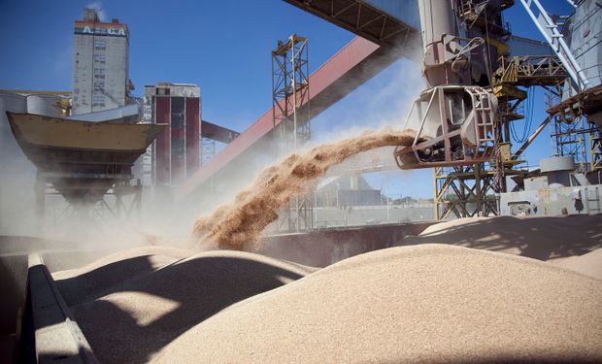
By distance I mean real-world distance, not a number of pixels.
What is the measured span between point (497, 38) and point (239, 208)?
1429 centimetres

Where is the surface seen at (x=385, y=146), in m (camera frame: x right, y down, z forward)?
(1.55, -0.65, 5.91)

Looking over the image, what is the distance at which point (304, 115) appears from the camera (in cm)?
1245

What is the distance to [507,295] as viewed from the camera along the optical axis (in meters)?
2.10

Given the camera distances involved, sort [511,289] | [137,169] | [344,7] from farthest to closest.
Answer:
[137,169] > [344,7] > [511,289]

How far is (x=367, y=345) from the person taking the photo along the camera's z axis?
1.73 m

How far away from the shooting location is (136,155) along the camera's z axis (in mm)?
8961

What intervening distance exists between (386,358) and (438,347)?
27cm

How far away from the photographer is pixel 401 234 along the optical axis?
8.20m

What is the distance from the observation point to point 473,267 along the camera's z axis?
2.44 metres

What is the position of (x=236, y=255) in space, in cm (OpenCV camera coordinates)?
(-83, 94, 414)

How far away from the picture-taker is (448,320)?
1854 mm

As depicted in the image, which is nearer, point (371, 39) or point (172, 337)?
point (172, 337)

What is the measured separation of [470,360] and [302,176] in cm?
443

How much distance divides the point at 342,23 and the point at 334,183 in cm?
1141

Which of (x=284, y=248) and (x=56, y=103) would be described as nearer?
(x=284, y=248)

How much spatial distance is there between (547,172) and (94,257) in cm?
1808

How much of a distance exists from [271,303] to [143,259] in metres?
3.25

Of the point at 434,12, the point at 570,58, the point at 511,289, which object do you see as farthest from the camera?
the point at 570,58

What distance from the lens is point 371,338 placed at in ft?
5.84

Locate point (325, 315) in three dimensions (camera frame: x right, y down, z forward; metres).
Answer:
(0.16, 0.85, 2.06)

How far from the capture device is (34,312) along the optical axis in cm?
216

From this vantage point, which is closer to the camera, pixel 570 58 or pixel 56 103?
pixel 570 58
